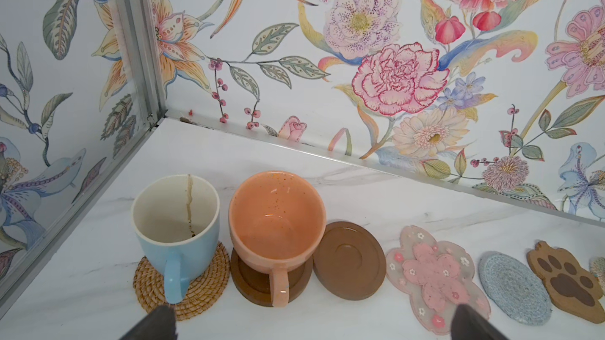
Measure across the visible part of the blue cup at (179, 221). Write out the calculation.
True size ≈ 10.7 cm
Edges: (161, 178), (202, 273)
Apparent size = sqrt((202 - 161)^2 + (273 - 178)^2) = 103 px
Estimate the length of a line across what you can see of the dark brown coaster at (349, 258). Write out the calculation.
True size ≈ 10.5 cm
Edges: (335, 294), (365, 230)
Apparent size = sqrt((365 - 335)^2 + (294 - 230)^2) = 71 px
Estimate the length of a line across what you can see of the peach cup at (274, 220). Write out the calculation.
True size ≈ 12.2 cm
Edges: (251, 267), (298, 176)
Apparent size = sqrt((298 - 251)^2 + (267 - 176)^2) = 102 px
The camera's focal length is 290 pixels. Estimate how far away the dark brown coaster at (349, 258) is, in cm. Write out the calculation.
Distance = focal length * true size / apparent size = 290 * 10.5 / 71 = 42.9 cm
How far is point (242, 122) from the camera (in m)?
0.588
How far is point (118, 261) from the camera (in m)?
0.347
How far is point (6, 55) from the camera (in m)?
0.302
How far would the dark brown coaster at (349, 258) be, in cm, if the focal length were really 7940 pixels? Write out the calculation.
Distance = focal length * true size / apparent size = 7940 * 10.5 / 71 = 1174.2 cm
